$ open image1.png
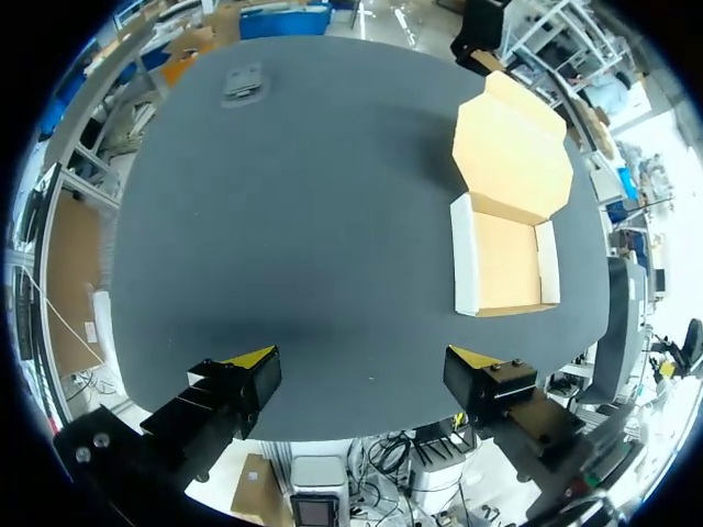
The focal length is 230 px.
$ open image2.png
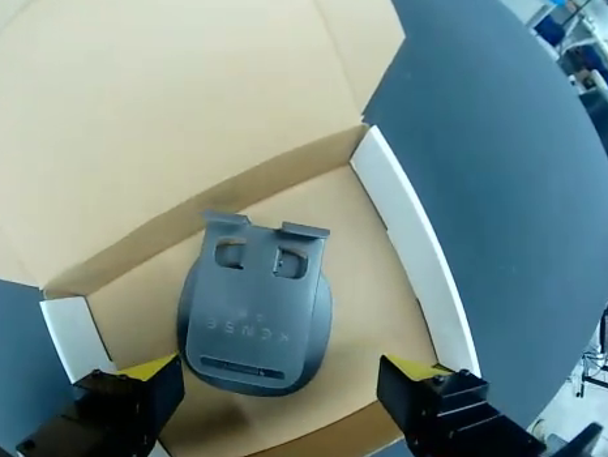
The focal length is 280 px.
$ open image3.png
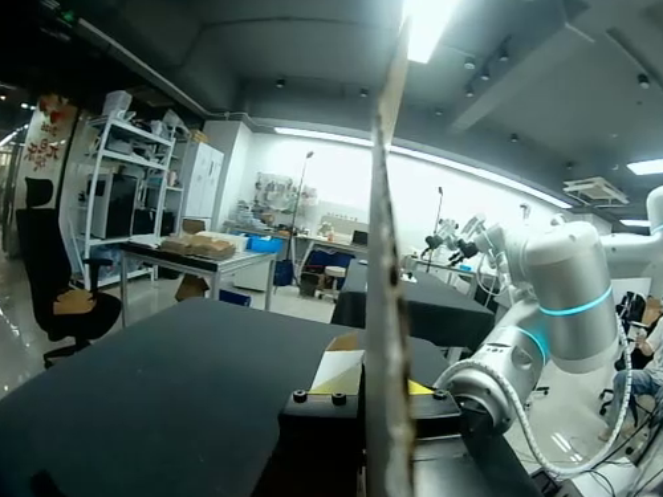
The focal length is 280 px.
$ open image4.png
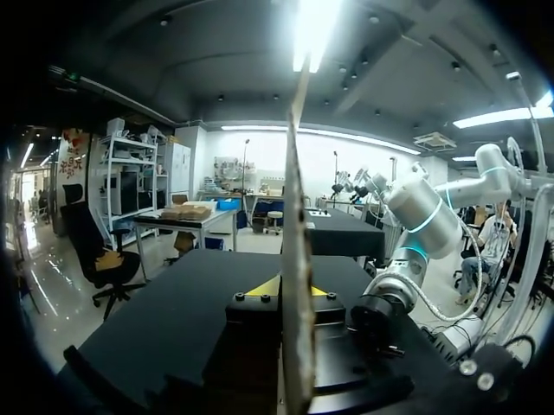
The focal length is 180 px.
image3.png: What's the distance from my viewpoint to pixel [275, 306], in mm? ~3055 mm
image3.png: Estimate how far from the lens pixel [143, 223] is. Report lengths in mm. ~2744 mm
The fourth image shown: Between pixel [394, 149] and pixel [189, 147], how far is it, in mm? ~5903 mm
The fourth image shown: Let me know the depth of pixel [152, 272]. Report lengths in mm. ~1564 mm
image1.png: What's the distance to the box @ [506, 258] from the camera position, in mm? ~303 mm
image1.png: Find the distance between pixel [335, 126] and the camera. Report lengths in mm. ~267 mm
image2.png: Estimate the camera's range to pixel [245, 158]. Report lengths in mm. ~118 mm
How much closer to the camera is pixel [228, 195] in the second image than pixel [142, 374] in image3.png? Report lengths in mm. 196 mm
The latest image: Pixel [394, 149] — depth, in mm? ~4754 mm
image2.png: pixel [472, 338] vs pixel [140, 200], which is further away Pixel [472, 338]
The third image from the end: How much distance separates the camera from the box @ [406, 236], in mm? ~142 mm
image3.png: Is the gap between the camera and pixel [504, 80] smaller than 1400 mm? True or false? False
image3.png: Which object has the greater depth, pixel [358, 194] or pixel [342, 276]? Pixel [358, 194]
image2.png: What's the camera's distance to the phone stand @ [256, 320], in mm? ~125 mm
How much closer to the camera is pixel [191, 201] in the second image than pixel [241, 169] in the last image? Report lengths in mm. 4504 mm
